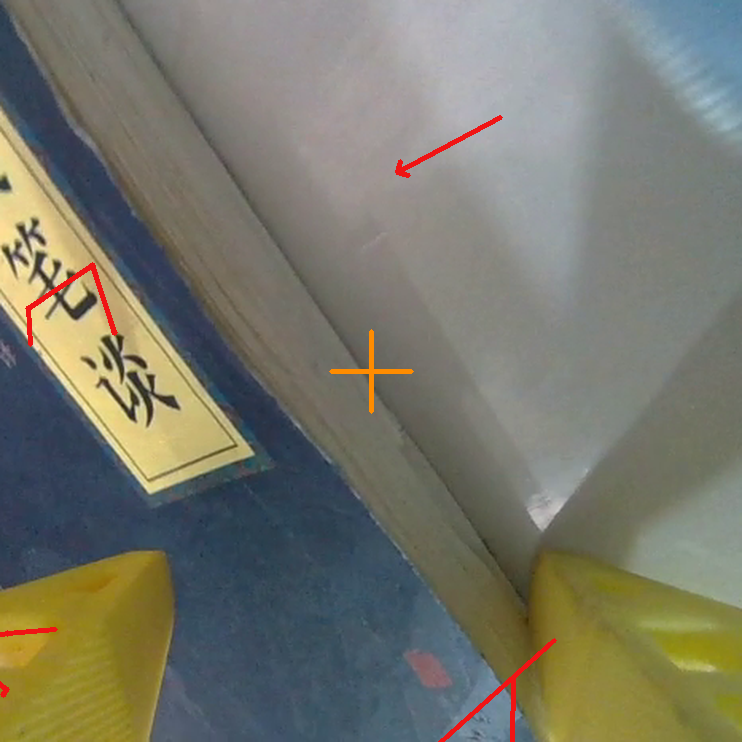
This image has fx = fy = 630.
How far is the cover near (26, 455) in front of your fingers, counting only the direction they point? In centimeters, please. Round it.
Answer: 3 cm
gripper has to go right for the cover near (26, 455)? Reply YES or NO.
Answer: NO
